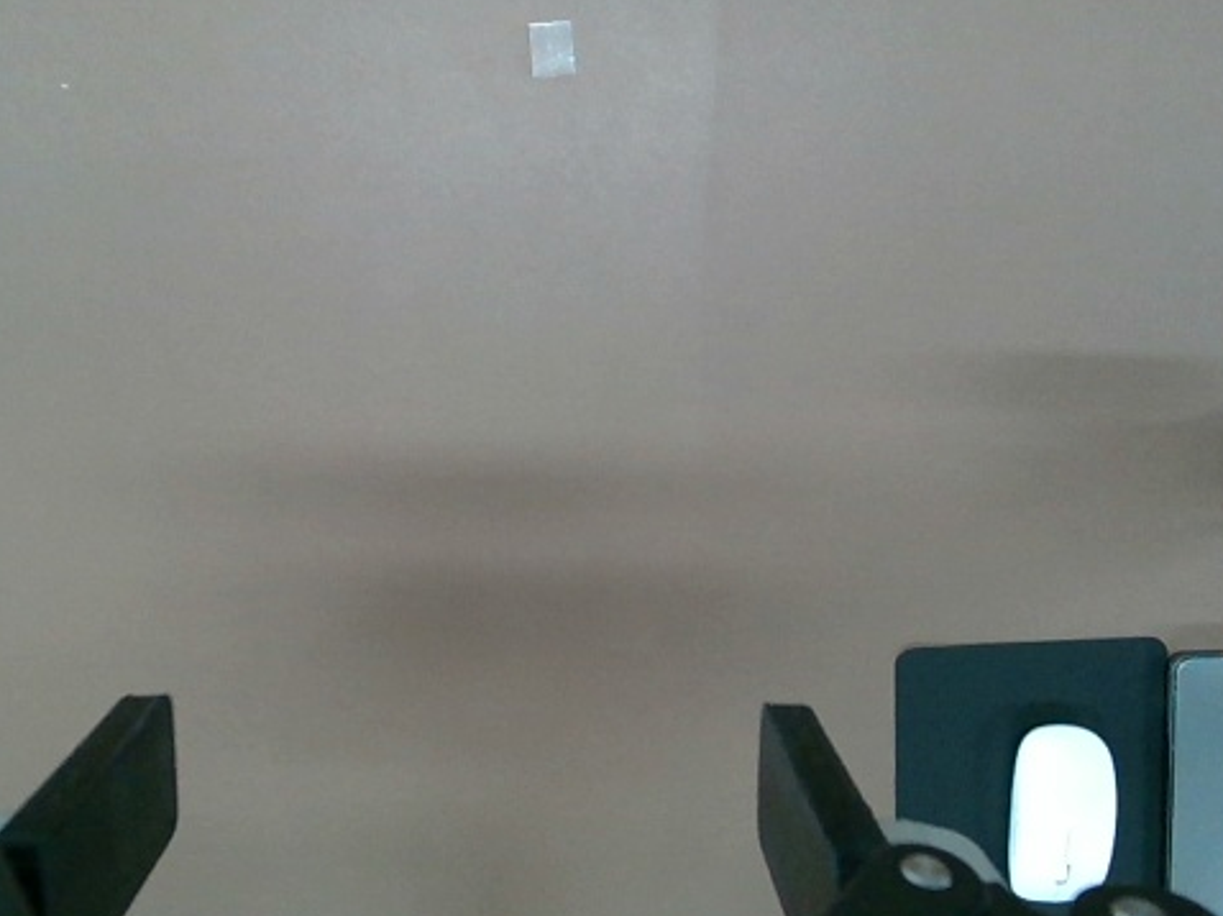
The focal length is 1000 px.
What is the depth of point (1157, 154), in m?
0.556
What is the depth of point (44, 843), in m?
0.114
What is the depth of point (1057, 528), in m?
0.579
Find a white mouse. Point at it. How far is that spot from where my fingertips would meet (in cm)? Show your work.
Where the fingertips would meet: pixel (470, 723), depth ≈ 16.4 cm
White mouse: pixel (1063, 817), depth ≈ 58.3 cm
Ahead = object depth − fingertip depth = 58.3 − 16.4 = 41.9 cm
Right of the fingertips ≈ 32.5 cm
Down from the fingertips ≈ 21.6 cm
Total distance = √(ahead² + right² + down²) = √(41.9² + 32.5² + 21.6²) = 57.3 cm
